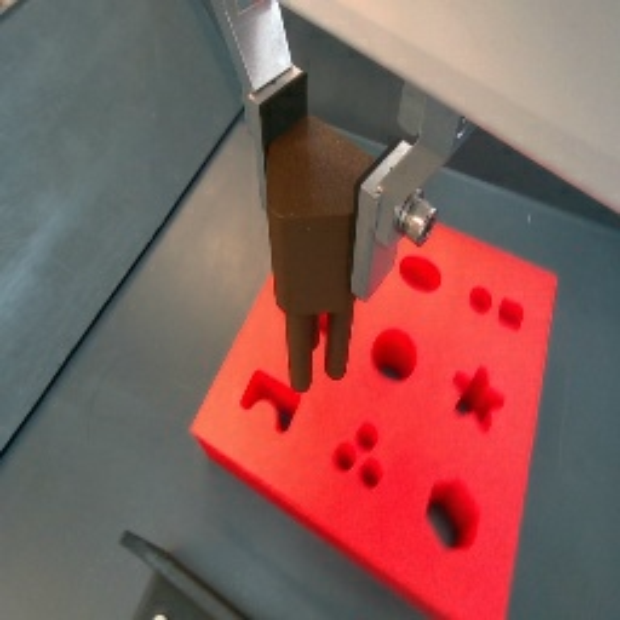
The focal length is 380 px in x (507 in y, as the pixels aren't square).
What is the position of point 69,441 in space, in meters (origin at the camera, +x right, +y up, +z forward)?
(-0.211, -0.090, 0.338)

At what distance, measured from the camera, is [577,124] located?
59 millimetres

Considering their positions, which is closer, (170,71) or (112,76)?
(112,76)

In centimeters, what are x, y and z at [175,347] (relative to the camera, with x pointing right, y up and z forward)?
(-12.6, -2.8, 37.3)

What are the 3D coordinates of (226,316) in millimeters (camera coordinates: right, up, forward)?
(-78, -5, 385)

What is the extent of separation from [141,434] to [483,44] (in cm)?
34.6

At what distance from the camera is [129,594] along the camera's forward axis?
0.940 feet

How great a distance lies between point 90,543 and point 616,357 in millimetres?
475

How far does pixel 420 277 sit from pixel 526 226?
156 millimetres

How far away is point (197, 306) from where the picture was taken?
1.287ft

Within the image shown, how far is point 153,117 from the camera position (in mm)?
442

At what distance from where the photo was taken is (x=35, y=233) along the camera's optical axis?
0.36m

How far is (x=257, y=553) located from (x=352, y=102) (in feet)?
1.28

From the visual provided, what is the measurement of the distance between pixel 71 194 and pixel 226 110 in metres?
0.21

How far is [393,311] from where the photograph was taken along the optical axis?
1.048ft

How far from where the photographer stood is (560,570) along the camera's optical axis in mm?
278

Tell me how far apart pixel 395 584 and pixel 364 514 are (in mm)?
40

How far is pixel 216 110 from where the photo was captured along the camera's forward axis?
0.49 meters

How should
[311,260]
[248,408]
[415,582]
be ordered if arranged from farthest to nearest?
[248,408], [415,582], [311,260]

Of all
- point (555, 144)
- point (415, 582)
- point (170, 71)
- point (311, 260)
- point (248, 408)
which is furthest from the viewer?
point (170, 71)

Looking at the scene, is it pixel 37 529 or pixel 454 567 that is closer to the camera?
pixel 454 567

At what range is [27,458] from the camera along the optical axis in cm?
33.3

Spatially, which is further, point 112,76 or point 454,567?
point 112,76
